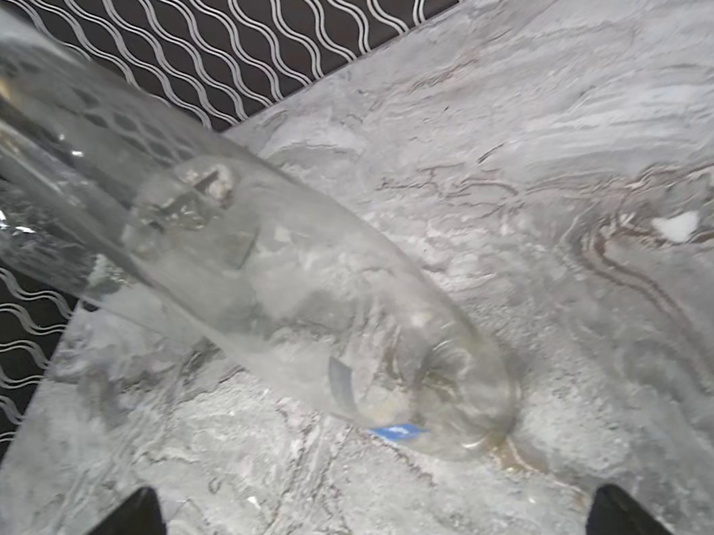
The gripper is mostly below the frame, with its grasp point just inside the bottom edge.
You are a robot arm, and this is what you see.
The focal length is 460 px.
Operator: Which way must you shift to be aligned with the bottle at (32, 243): left or right?
Robot: left
Operator: How far is the bottle at (32, 243) in front of your fingers, counting only the direction they point (cm)? No need to be exact. Leave out the unit.
Robot: 23
